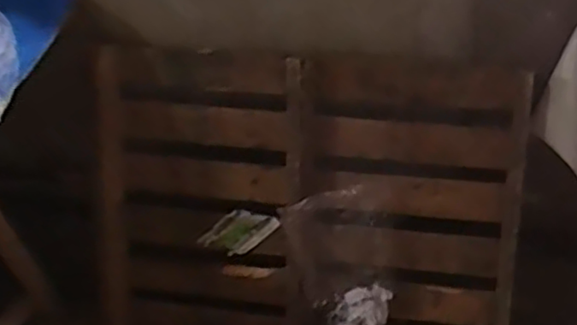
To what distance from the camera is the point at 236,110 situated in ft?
4.973

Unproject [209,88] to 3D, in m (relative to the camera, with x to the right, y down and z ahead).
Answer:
(-0.170, -0.166, 1.579)

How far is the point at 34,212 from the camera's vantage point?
1.679 m

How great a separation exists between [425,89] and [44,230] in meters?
0.949

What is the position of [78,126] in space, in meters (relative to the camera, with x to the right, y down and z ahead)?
(-0.461, -0.079, 1.615)

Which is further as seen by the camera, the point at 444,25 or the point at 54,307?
the point at 54,307

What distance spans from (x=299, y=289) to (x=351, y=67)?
1.634 feet

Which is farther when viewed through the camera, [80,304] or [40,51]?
[80,304]

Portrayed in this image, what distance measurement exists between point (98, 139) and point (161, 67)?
0.233 m

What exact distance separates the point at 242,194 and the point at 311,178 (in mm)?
180

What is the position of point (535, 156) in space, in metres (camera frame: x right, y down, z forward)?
(0.517, -0.013, 1.339)

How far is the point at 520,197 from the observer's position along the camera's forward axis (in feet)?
4.396

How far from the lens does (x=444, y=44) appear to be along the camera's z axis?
1.445 metres

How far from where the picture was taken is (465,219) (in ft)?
4.672

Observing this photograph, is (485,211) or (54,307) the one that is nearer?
(485,211)

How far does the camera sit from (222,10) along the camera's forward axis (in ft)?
4.795

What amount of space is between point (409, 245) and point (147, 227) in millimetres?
621

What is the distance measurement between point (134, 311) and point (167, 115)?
468 mm

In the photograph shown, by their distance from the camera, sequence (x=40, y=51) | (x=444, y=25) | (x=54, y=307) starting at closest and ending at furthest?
(x=40, y=51) < (x=444, y=25) < (x=54, y=307)

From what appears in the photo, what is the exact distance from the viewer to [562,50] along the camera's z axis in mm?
1301

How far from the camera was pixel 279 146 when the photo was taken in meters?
1.517

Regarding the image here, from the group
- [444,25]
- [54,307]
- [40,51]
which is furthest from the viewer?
[54,307]

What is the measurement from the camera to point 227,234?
1.589 meters
